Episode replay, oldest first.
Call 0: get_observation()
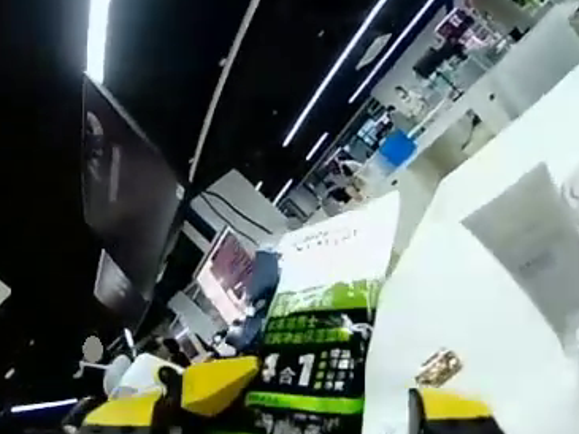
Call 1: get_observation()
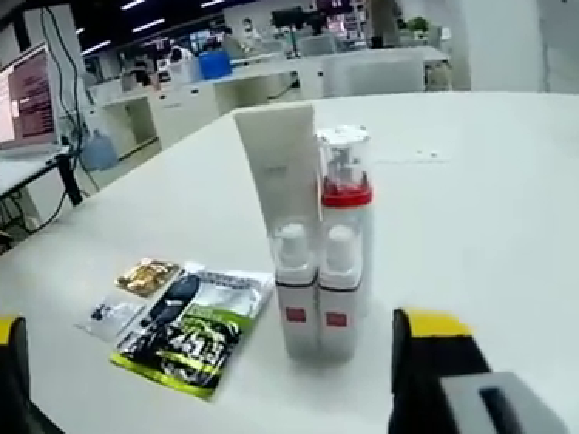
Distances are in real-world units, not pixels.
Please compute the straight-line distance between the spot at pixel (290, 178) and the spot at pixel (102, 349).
25 cm.
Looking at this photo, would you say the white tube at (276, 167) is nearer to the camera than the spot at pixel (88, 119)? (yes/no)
Yes.
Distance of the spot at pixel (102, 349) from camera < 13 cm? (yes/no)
No.
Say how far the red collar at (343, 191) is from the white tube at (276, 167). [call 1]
5 cm.
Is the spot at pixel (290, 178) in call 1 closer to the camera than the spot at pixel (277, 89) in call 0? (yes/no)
Yes.
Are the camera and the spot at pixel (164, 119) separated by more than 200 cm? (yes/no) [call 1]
Yes.
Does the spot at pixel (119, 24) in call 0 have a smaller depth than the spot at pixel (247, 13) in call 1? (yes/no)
Yes.
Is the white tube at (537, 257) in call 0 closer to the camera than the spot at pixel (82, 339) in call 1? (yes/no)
Yes.
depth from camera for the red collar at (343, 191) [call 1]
23 cm.
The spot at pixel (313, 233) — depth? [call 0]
21 cm.
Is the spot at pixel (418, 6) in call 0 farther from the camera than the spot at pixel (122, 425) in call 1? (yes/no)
Yes.
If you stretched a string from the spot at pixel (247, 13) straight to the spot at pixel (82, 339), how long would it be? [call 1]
554 cm.
